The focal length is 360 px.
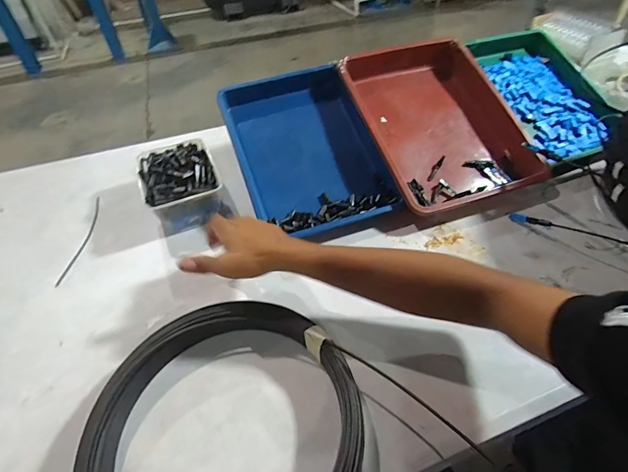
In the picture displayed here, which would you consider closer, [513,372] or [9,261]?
[513,372]

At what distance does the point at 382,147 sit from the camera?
1.919ft

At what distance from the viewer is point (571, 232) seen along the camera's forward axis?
0.519m

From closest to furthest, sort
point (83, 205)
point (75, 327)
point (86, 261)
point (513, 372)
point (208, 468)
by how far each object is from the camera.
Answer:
point (208, 468)
point (513, 372)
point (75, 327)
point (86, 261)
point (83, 205)

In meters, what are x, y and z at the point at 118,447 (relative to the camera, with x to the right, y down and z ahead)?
(-0.197, 0.212, 0.368)

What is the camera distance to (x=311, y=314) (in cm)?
47.8

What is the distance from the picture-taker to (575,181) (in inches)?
24.55

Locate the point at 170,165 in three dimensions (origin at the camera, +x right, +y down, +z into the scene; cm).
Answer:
(-23.4, -11.6, 58.6)

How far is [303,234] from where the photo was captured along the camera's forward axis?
0.543 meters

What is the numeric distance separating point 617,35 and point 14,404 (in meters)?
1.153

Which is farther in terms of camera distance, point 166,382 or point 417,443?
point 166,382

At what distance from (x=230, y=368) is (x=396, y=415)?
0.193 metres

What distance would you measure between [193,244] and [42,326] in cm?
21.7

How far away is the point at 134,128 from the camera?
2370 mm

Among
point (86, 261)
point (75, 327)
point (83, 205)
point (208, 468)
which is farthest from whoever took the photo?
point (83, 205)

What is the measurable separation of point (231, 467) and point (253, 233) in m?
0.242

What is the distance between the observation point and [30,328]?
47.1cm

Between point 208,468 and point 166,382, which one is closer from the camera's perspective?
point 208,468

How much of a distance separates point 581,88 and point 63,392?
3.320 feet

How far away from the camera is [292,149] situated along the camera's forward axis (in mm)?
645

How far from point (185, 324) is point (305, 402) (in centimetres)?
16.2

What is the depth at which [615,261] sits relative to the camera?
0.504 m

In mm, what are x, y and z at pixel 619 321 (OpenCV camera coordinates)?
(204, 57, 240)
